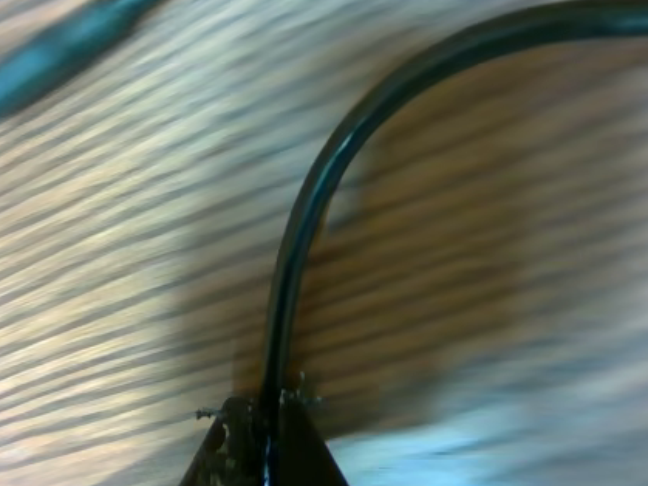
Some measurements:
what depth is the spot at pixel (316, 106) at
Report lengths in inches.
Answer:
3.2in
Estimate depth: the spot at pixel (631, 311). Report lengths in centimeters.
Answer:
8.2cm
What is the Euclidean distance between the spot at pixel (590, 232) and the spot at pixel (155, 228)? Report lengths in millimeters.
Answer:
72mm
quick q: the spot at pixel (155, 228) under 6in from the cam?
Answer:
Yes
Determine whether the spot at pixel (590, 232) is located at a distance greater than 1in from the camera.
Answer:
Yes
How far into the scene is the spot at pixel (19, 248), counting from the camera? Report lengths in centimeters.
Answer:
9.6cm
